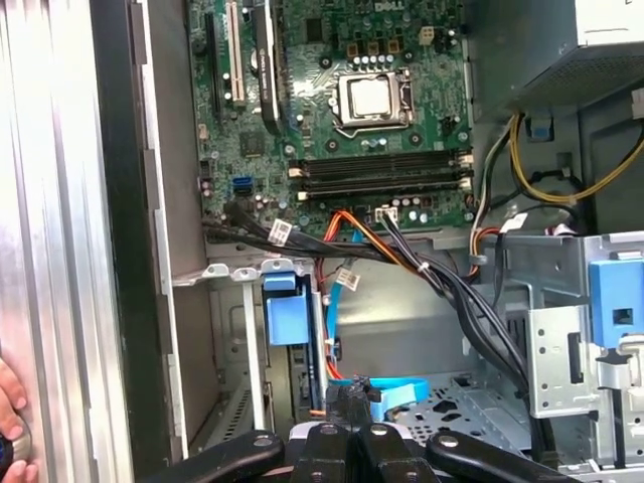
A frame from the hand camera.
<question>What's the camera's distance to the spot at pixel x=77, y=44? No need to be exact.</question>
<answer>14 inches.</answer>
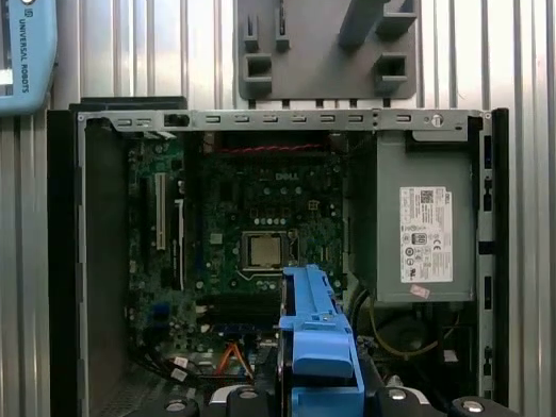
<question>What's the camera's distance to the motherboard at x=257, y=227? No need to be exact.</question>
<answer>19 inches.</answer>
